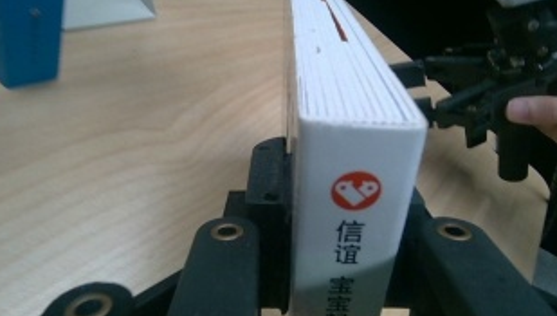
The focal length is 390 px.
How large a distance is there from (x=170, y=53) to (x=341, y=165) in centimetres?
25.0

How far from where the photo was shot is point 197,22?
32.0cm

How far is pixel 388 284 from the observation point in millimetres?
74

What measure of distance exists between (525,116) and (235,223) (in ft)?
0.884

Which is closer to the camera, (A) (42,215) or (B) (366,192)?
(B) (366,192)

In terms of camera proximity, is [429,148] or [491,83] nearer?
[491,83]

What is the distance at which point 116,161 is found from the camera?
0.209 m

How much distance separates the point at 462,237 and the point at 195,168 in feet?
0.584

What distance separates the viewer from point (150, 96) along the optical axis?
24.8 cm

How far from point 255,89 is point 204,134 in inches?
2.76

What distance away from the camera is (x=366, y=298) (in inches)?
2.97

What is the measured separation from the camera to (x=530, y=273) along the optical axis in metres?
0.321

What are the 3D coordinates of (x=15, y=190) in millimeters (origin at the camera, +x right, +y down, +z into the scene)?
(-120, 15, 176)

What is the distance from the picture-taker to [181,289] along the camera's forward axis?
0.060 meters

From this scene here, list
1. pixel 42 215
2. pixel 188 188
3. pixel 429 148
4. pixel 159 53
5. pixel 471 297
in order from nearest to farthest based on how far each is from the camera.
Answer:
pixel 471 297 < pixel 42 215 < pixel 188 188 < pixel 159 53 < pixel 429 148

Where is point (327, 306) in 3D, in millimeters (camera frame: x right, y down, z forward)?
(9, 29, 76)

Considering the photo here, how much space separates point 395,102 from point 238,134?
0.673 ft

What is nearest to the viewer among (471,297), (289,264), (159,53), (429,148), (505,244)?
(471,297)

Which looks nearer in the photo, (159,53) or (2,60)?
(2,60)

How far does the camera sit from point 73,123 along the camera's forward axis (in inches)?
8.28

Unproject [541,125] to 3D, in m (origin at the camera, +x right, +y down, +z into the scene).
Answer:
(0.198, -0.024, 0.292)

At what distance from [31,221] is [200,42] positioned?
0.610 feet

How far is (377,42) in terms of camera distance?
0.465 meters
